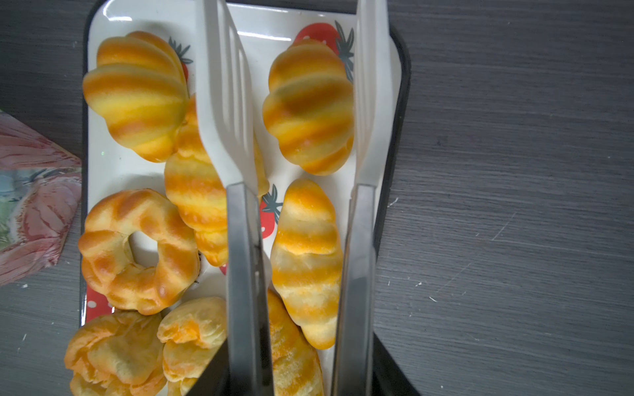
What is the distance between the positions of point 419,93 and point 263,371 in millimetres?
201

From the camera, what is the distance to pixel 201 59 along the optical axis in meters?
0.075

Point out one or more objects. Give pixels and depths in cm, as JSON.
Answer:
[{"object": "strawberry tray", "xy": [113, 167], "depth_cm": 20.6}, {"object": "short ribbed roll", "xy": [309, 106], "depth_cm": 14.0}, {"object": "striped loaf", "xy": [307, 261], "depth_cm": 16.4}]

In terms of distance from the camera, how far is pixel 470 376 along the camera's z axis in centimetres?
20.1

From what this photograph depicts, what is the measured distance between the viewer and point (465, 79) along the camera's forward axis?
17.4cm

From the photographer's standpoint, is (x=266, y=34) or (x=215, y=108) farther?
(x=266, y=34)

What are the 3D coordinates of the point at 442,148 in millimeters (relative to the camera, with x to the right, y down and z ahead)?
(114, -40, 182)

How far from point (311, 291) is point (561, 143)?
222mm

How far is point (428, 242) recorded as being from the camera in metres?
0.191

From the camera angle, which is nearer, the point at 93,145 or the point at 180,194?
the point at 180,194

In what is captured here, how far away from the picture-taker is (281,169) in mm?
194

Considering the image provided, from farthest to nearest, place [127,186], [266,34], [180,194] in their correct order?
1. [127,186]
2. [266,34]
3. [180,194]

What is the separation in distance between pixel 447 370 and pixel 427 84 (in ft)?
0.774

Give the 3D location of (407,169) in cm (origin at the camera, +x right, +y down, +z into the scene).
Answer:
(8.8, -2.4, 18.6)

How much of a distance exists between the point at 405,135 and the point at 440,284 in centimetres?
12.5

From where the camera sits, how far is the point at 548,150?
0.572ft

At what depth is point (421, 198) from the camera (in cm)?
18.8

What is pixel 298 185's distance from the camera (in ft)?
0.569
